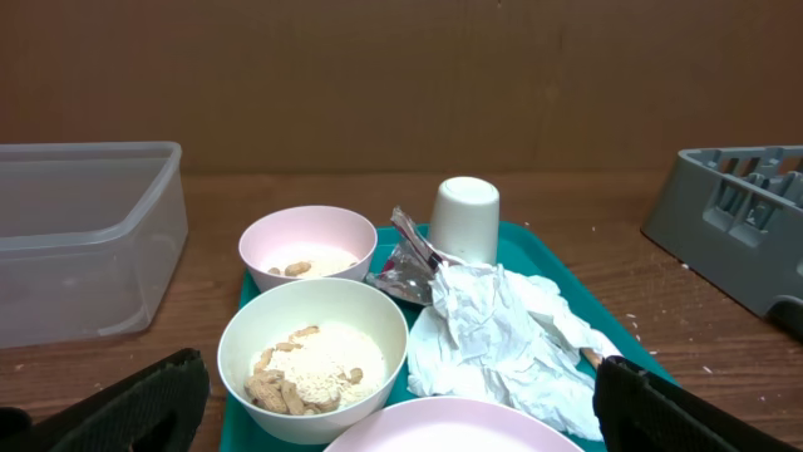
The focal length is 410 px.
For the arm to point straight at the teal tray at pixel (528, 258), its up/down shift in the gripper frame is 146 millimetres down.
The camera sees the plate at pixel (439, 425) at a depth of 248 millimetres.
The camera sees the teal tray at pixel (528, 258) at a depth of 430 millimetres.
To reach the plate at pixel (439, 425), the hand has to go right.
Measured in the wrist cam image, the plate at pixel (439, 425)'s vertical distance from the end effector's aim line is 145 millimetres down.
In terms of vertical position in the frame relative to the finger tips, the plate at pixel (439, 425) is further down.
